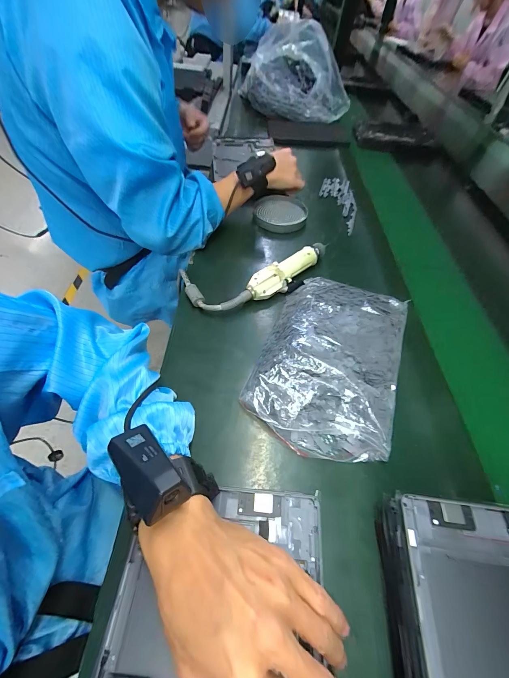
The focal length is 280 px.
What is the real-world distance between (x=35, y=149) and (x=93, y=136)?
6.53 inches

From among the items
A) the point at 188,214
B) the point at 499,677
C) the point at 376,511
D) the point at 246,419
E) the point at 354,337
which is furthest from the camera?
the point at 188,214

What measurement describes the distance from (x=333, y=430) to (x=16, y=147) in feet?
2.161

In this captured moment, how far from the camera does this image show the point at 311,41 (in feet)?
2.872

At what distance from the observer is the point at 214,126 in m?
0.993

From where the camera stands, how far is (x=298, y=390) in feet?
1.134

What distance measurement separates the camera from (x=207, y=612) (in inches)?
6.99

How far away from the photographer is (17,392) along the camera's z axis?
9.24 inches

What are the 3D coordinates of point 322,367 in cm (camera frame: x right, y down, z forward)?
(8.5, 3.6, 35.2)

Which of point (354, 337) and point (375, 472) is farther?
point (354, 337)

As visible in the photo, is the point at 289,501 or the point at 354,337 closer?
the point at 289,501

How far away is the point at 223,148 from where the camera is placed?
75.3 cm

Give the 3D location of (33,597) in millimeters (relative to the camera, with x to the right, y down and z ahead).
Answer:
(-200, 234, 254)

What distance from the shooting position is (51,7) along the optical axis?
1.063ft

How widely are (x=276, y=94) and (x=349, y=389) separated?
102.3 centimetres

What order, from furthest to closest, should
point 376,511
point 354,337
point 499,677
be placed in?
point 354,337 > point 376,511 > point 499,677

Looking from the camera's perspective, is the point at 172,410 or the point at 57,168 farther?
the point at 57,168

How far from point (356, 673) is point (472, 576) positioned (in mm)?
122

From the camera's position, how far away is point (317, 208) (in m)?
0.650

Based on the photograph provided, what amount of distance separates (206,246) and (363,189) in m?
0.409

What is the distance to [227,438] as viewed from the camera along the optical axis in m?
0.323

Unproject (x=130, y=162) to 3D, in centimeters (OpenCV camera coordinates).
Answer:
(-17.3, -24.6, 39.0)

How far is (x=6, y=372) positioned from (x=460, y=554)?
39.5 cm
